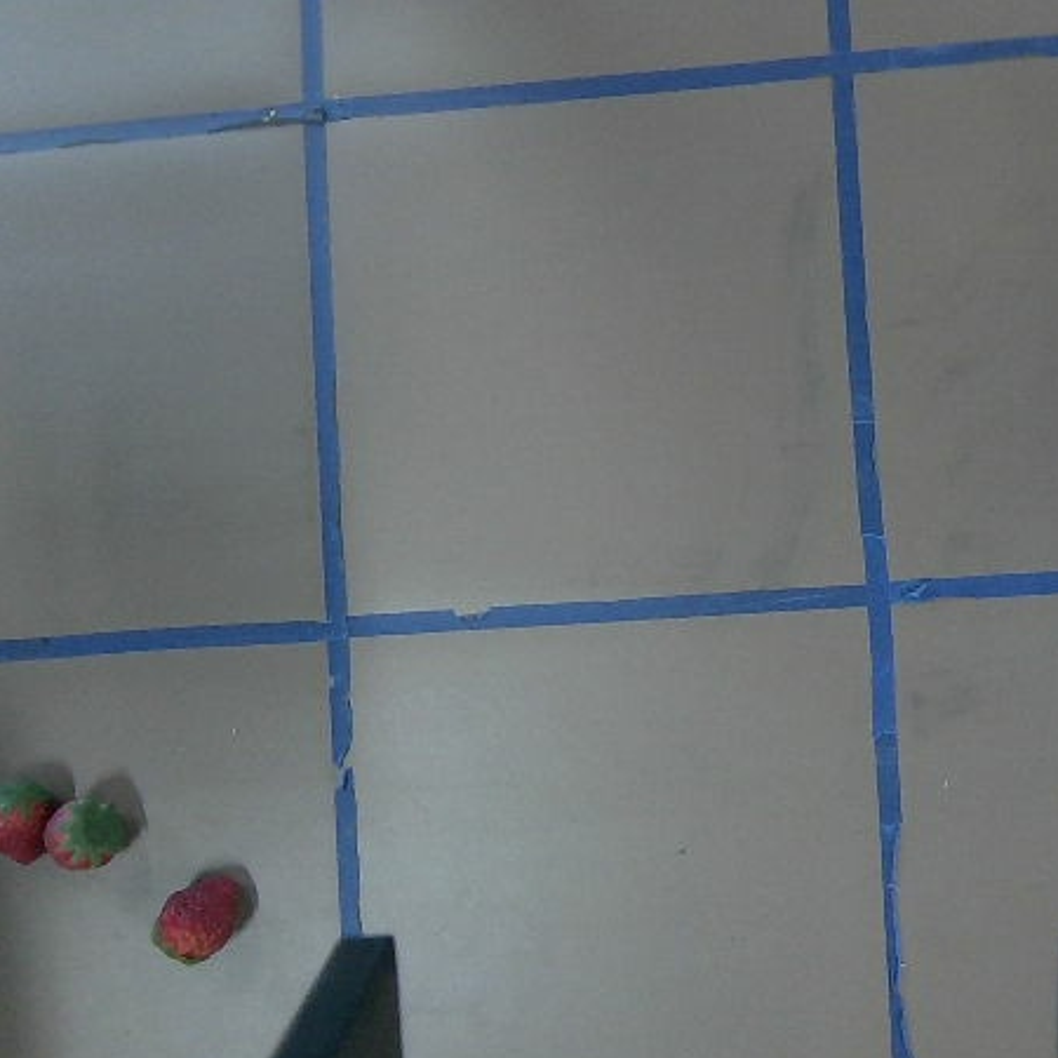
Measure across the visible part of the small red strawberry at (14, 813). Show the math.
Physical size: about 3.2 cm
Endpoints: (3, 852), (24, 780)
Apparent size = sqrt((24 - 3)^2 + (852 - 780)^2) = 75 px
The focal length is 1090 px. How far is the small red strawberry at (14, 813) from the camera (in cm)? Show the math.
Distance = focal length * physical size / apparent size = 1090 * 3.2 / 75 = 46.5 cm
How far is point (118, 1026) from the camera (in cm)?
49.9
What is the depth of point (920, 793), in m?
0.481
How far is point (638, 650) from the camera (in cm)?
48.9
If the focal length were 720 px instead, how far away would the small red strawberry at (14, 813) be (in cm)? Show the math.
Distance = focal length * physical size / apparent size = 720 * 3.2 / 75 = 30.7 cm
